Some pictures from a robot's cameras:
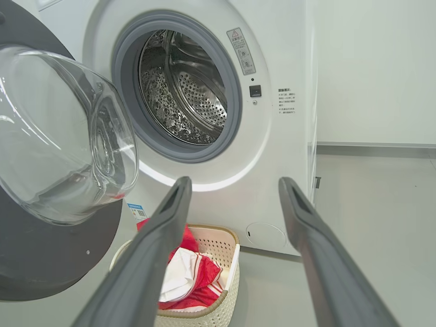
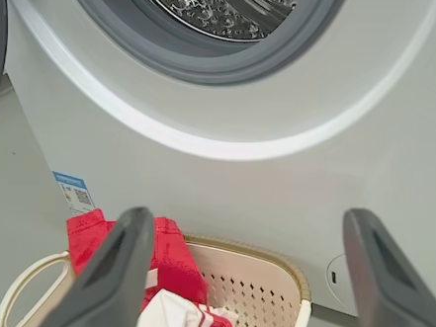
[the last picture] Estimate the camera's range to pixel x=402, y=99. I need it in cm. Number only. 40.4
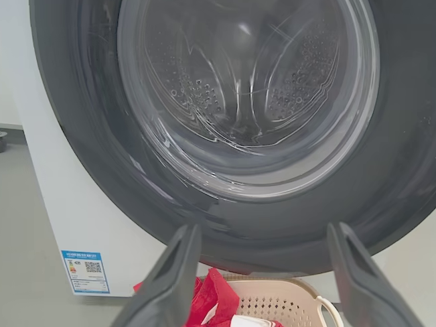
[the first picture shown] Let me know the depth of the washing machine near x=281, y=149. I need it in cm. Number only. 47.0
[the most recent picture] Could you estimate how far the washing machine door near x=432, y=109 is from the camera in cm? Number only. 27.9
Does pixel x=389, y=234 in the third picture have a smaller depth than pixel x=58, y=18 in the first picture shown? yes
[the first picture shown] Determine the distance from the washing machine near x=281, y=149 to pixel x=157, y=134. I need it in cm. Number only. 34.5
